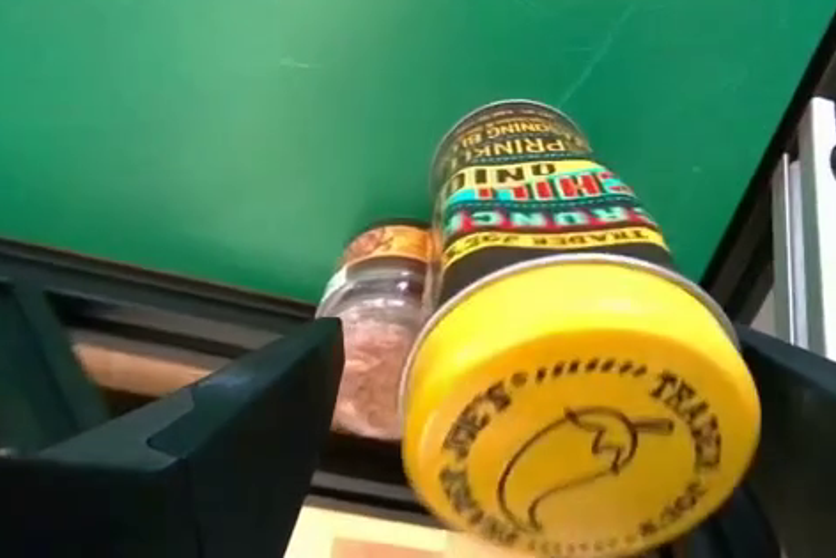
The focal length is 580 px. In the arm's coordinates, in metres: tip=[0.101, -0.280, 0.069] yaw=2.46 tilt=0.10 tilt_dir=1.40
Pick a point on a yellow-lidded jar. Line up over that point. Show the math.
Yellow-lidded jar: at (581, 399)
Going straight down, the gripper lands at: (508, 345)
Offset right in the image ≈ 0.005 m
Offset up in the image ≈ 0.013 m (as if seen from straight overhead; perspective puts the point's pixel below the landing spot)
Image right, in the arm's axes = (cos(yaw), sin(yaw)) = (cos(2.46), sin(2.46)) = (-0.777, 0.630)
Image up, in the arm's axes = (-sin(yaw), cos(yaw)) = (-0.630, -0.777)
Move = offset right × image right + offset up × image up = 0.005 × (-0.777, 0.630) + 0.013 × (-0.630, -0.777) = (-0.012, -0.007) m
Target = tip + move = (0.101, -0.280) + (-0.012, -0.007) = (0.089, -0.287) m
Length of the move = √((-0.012)² + (-0.007)²) = 0.014 m
Already lined up (within 0.02 m)? 0.014 < 0.02, so yes
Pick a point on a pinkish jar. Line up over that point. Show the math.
Pinkish jar: at (379, 303)
Going straight down, the gripper lands at: (508, 345)
Offset right in the image ≈ -0.027 m
Offset up in the image ≈ -0.009 m (as if seen from straight overhead; perspective puts the point's pixel above the landing spot)
Image right, in the arm's axes = (cos(yaw), sin(yaw)) = (cos(2.46), sin(2.46)) = (-0.777, 0.630)
Image up, in the arm's axes = (-sin(yaw), cos(yaw)) = (-0.630, -0.777)
Move = offset right × image right + offset up × image up = -0.027 × (-0.777, 0.630) + (-0.009) × (-0.630, -0.777) = (0.027, -0.010) m
Target = tip + move = (0.101, -0.280) + (0.027, -0.010) = (0.128, -0.290) m
Length of the move = √(0.027² + (-0.010)²) = 0.029 m
Already lined up (within 0.02 m)? 0.029 ≥ 0.02, so no
